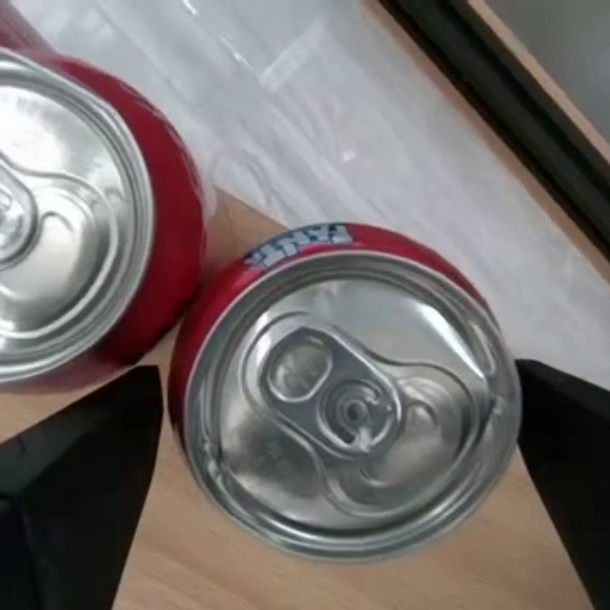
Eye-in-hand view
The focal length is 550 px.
Poking the silver can seen at (x=344, y=383) so it drifts away from the red can seen at (x=14, y=214): left or right side, as the camera sees it?
Left
For the red can seen at (x=14, y=214) to have a smaller x coordinate than the silver can seen at (x=344, y=383), which way must the x-axis increase across the image: left or right?
Right
